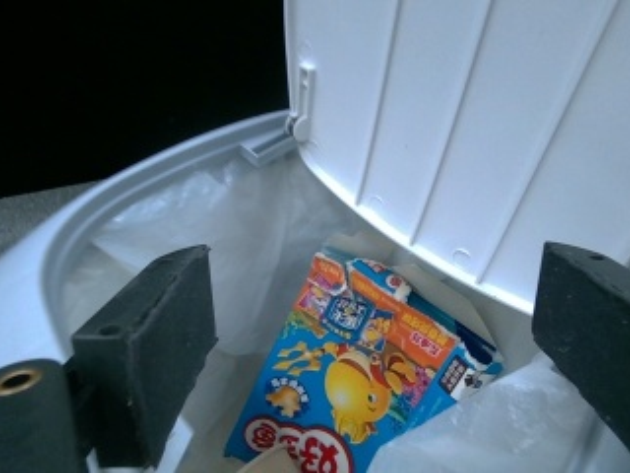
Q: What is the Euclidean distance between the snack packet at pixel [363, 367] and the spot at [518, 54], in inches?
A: Just about 7.1 inches.
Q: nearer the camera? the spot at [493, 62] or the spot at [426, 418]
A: Going with the spot at [493, 62].
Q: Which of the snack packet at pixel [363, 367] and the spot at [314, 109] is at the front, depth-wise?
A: The closer one is the spot at [314, 109].
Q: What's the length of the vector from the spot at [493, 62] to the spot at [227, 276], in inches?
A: I get 6.5 inches.
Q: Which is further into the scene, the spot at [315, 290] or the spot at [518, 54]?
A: The spot at [315, 290].
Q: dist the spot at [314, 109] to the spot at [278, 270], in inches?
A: Approximately 4.1 inches.
